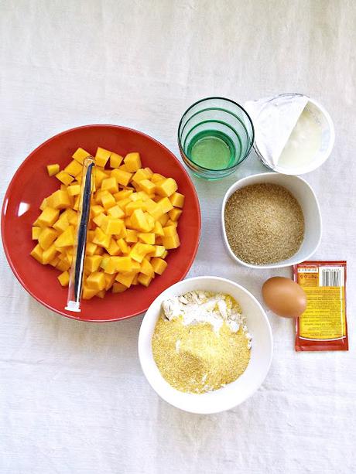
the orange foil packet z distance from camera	0.836 metres.
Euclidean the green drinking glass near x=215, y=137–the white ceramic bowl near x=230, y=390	0.298 metres.
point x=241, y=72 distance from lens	0.839 metres.
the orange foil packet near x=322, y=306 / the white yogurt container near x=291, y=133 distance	0.215 metres.
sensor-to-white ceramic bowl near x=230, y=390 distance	0.771 metres.
